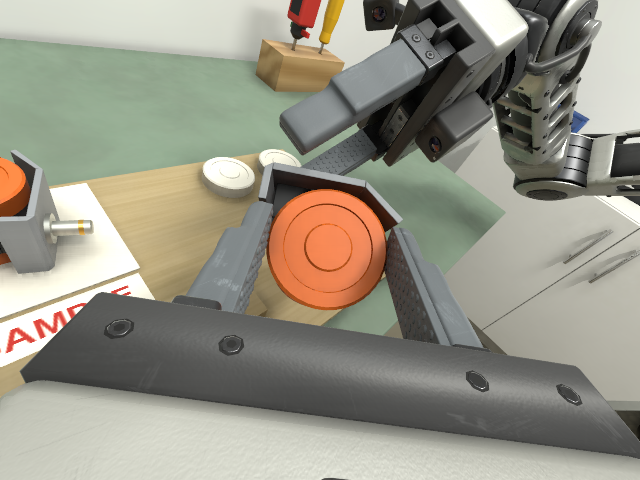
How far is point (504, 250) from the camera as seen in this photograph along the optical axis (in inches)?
47.52

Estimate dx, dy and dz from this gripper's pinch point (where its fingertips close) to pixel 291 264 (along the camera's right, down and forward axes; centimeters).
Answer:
(-1.8, 1.6, -1.0)

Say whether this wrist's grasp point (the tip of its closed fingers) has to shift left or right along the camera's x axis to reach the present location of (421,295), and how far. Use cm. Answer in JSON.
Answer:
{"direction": "right", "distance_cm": 3.1}

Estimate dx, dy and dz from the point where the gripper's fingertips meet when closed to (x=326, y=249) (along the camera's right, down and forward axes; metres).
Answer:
(-0.002, 0.009, -0.008)

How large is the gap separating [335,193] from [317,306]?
0.184 ft

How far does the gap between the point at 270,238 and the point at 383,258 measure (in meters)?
0.06

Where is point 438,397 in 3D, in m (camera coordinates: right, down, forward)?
(0.022, 0.030, 0.057)

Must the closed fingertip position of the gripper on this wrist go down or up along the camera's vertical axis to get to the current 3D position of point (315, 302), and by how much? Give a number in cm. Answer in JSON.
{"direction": "down", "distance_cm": 3.3}

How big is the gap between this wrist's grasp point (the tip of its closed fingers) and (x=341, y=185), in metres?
0.03

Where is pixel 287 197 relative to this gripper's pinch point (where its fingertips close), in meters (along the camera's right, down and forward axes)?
(-0.023, -0.019, 0.012)

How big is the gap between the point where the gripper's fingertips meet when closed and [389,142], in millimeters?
113

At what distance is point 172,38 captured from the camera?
574 millimetres

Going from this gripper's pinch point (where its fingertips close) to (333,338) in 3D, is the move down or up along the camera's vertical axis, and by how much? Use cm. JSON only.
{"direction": "down", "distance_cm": 2.5}

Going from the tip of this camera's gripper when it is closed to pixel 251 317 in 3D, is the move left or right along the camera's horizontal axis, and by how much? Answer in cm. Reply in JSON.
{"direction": "left", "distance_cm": 2.0}

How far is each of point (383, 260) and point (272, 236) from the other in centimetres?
5.5

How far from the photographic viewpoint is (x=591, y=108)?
4.515 feet

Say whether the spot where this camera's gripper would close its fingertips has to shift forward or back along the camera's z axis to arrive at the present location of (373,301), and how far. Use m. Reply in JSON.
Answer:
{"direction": "forward", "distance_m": 0.179}

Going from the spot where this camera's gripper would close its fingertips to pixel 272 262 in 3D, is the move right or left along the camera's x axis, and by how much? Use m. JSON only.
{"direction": "left", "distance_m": 0.027}

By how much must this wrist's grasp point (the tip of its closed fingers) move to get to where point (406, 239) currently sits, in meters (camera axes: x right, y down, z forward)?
(0.035, 0.004, -0.014)

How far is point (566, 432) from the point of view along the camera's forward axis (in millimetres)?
56
